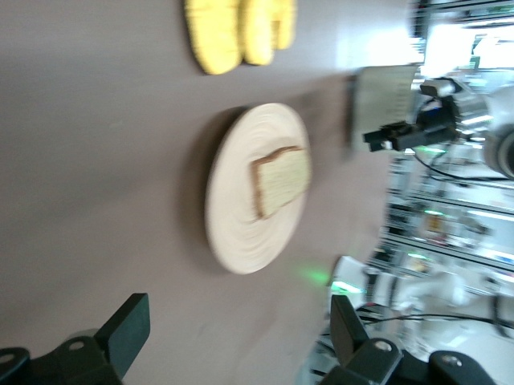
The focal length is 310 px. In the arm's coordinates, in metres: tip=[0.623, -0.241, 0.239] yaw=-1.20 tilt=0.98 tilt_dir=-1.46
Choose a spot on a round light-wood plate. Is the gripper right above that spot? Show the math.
Round light-wood plate: pixel (242, 217)
Going straight down, the gripper lands at: (39, 220)
Error right in the image: about 0.294 m
Error up in the image: about -0.090 m
Image right, in the arm's axes = (cos(yaw), sin(yaw)) = (cos(-1.20), sin(-1.20)) = (0.362, -0.932)
Image up, in the arm's axes = (-sin(yaw), cos(yaw)) = (0.932, 0.362)
Move = error right * image right + error up * image up = 0.294 * (0.362, -0.932) + (-0.090) * (0.932, 0.362) = (0.023, -0.307) m
Goal = tip + move = (0.623, -0.241) + (0.023, -0.307) = (0.646, -0.548) m
Distance to move = sqrt(0.023^2 + (-0.307)^2) = 0.308 m
Lined up (within 0.02 m)? 0.308 >= 0.02, so no
